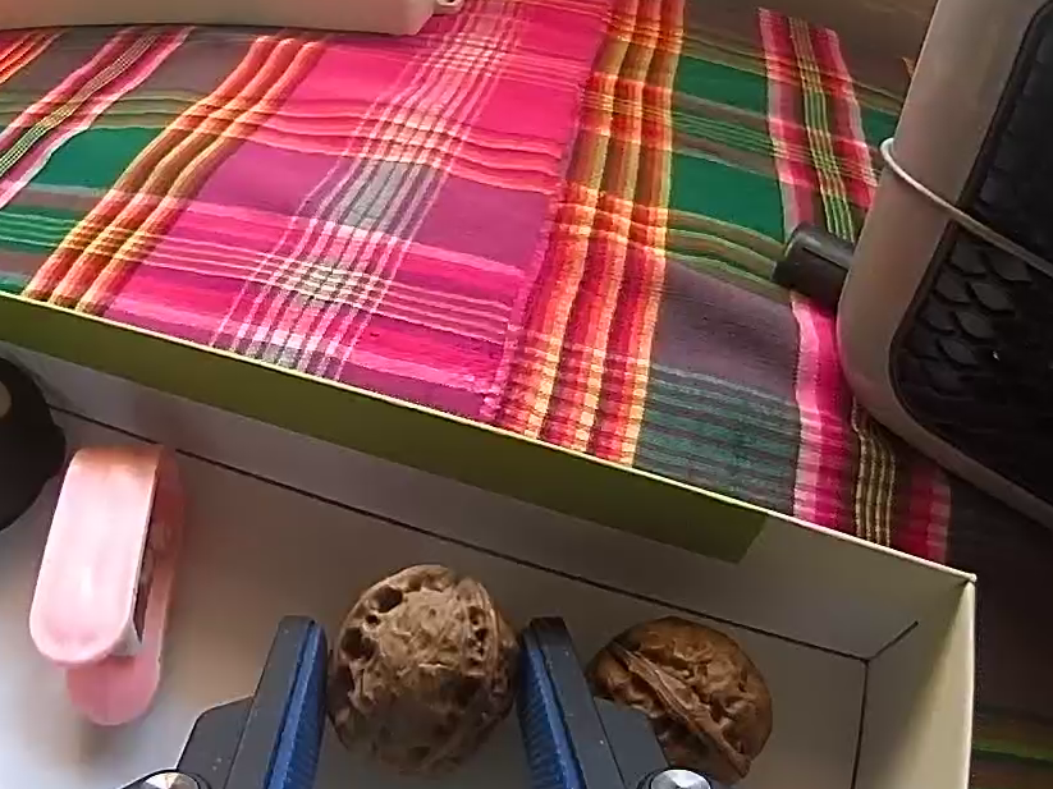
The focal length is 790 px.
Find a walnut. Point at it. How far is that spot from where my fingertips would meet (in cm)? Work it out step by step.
Where the fingertips would meet: at (419, 661), depth: about 12.9 cm
Walnut: at (422, 650), depth: about 10.2 cm
Forward = object depth - fingertip depth = 10.2 - 12.9 = -2.7 cm
Right of the fingertips: about 0.0 cm
Down from the fingertips: about -0.9 cm
Straight-line distance = sqrt(forward^2 + right^2 + down^2) = sqrt((-2.7)^2 + 0.0^2 + (-0.9)^2) = 2.8 cm
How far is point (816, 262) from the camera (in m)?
0.183
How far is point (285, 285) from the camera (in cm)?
18.5
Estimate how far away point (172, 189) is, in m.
0.210
